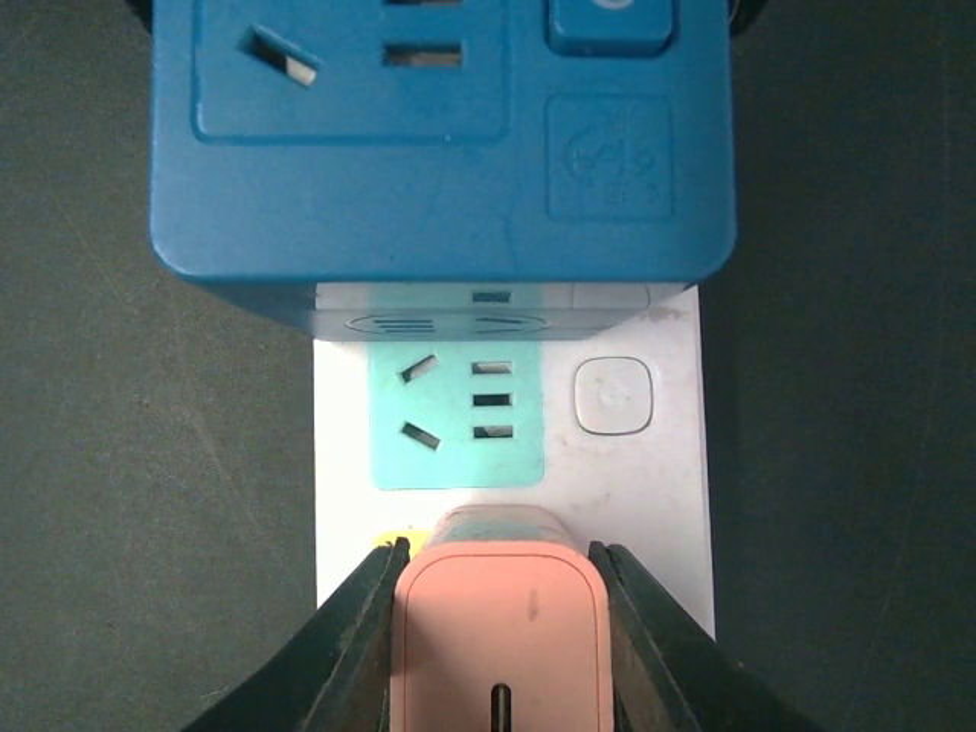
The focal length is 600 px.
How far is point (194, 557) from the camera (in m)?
0.145
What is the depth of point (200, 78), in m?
0.059
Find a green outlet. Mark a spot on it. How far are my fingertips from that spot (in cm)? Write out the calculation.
Where the fingertips would meet: at (499, 575), depth ≈ 9.6 cm
Green outlet: at (455, 407), depth ≈ 11.7 cm
Forward = object depth − fingertip depth = 11.7 − 9.6 = 2.1 cm
Right of the fingertips ≈ -0.8 cm
Down from the fingertips ≈ -2.5 cm
Total distance = √(forward² + right² + down²) = √(2.1² + (-0.8)² + (-2.5)²) = 3.4 cm
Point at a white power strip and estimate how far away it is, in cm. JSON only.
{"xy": [632, 488], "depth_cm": 11.7}
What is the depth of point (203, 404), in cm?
14.7
